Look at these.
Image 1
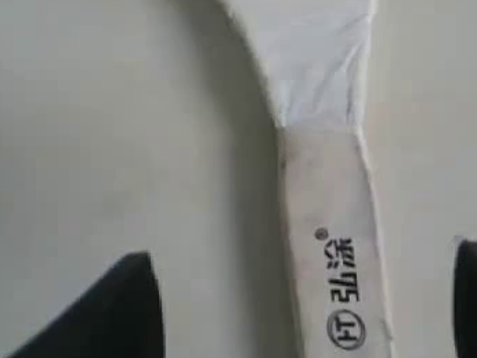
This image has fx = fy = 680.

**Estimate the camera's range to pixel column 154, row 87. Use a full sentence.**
The camera sees pixel column 154, row 87 at a depth of 17.4 cm.

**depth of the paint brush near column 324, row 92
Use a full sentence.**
The camera sees the paint brush near column 324, row 92 at a depth of 16.6 cm.

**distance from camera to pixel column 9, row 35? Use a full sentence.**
The range from the camera to pixel column 9, row 35 is 17.1 cm.

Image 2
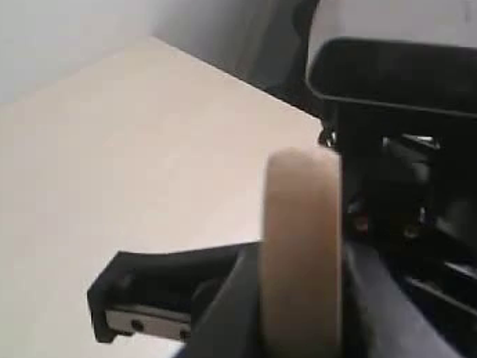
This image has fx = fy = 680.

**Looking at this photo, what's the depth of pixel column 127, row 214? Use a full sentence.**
The z-distance from the camera to pixel column 127, row 214 is 63.3 cm.

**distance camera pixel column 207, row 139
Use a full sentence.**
Relative to the camera, pixel column 207, row 139 sits at a depth of 79.0 cm.

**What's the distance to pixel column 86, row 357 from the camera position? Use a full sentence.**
The depth of pixel column 86, row 357 is 49.7 cm.

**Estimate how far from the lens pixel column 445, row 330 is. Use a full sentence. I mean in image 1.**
From the lens, pixel column 445, row 330 is about 19.4 cm away.

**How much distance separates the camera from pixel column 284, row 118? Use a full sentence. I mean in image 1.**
Pixel column 284, row 118 sits 16.6 cm from the camera.

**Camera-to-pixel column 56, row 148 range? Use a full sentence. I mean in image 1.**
From where the picture was taken, pixel column 56, row 148 is about 18.1 cm away.

